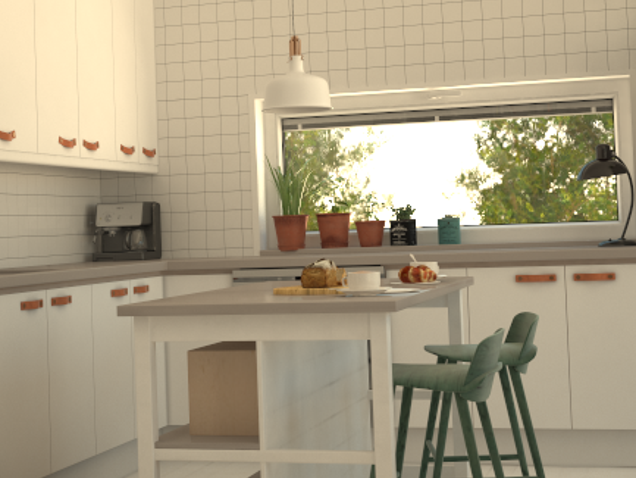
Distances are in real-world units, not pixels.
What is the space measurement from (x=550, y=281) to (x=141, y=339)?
2.48 m

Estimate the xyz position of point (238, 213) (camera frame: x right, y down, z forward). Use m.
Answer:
(-0.40, -0.13, 6.58)

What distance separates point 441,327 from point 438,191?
961 millimetres

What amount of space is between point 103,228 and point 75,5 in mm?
1257

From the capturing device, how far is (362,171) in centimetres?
660

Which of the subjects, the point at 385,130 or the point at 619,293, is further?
the point at 385,130

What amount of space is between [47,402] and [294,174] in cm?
219

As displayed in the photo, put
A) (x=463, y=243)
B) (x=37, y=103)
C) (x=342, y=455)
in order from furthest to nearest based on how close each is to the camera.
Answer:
(x=463, y=243)
(x=37, y=103)
(x=342, y=455)

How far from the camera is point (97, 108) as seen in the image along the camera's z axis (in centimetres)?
597

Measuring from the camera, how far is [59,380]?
5029mm

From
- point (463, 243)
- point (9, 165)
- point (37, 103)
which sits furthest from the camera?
point (463, 243)

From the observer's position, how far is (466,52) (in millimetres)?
6270

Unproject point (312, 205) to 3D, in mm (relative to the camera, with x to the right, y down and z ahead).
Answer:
(-31, -174, 6666)

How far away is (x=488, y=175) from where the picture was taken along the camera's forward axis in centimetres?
643

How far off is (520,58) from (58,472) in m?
2.87

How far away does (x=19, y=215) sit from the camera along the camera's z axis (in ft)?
19.4

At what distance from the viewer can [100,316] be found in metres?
5.41

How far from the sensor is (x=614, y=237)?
20.5ft

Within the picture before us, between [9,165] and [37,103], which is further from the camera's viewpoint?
[9,165]

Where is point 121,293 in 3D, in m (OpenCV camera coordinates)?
(-0.84, 0.23, 5.58)

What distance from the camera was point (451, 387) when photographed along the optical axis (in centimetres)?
357

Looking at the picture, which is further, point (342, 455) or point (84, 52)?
point (84, 52)

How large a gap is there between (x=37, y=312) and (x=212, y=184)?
1904mm
